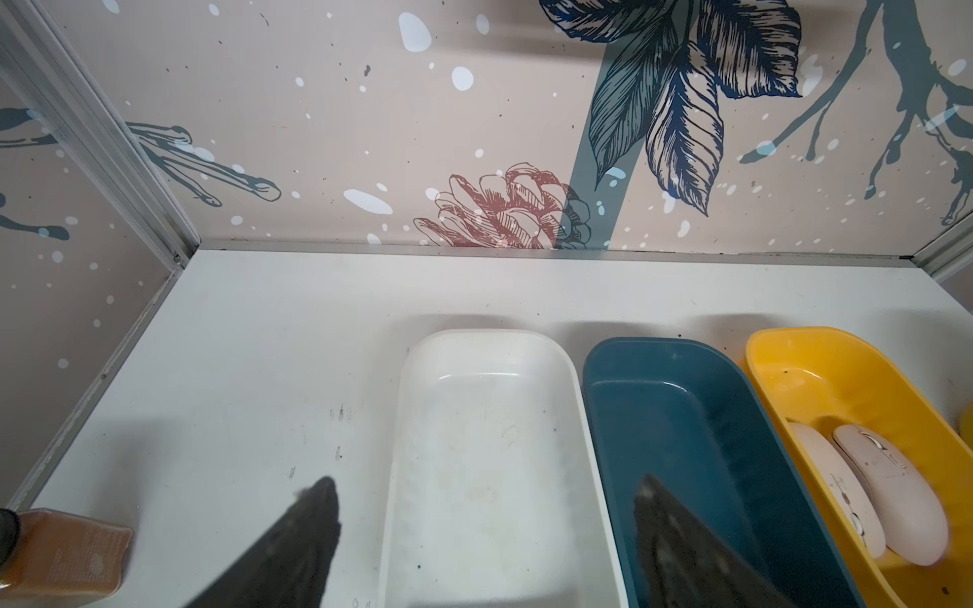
Q: Check the distance from my fingertips to the white box located at [489, 337]. A rough figure will do.
A: 10in
